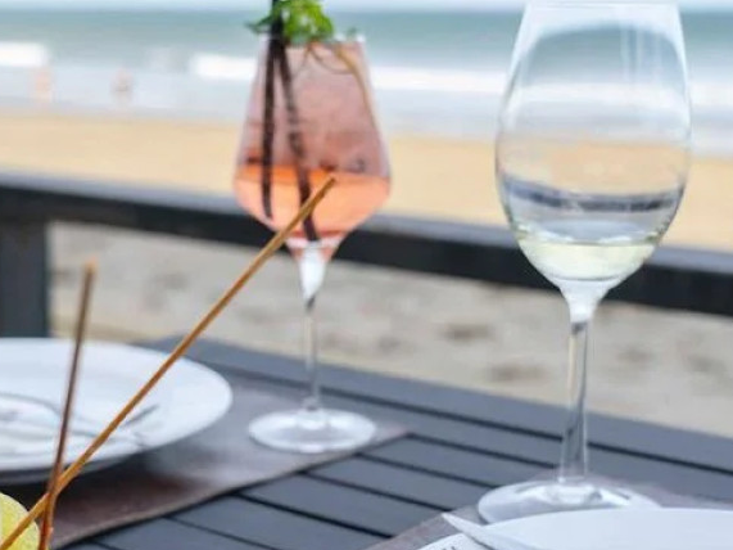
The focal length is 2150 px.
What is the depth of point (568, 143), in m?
0.88
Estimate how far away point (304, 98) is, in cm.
100.9
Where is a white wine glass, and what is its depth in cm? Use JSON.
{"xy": [591, 186], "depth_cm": 89.1}
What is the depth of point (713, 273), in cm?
132.3
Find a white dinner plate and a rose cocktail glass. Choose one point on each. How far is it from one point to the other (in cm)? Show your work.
White dinner plate: pixel (8, 373), depth ~ 111.3 cm
Rose cocktail glass: pixel (285, 174), depth ~ 102.2 cm
Offset in the image plane ~ 17.1 cm
Depth offset = 111.3 - 102.2 = 9.1 cm
Distance = sqrt(offset in the image plane**2 + depth offset**2) = sqrt(17.1**2 + 9.1**2) = 19.4 cm
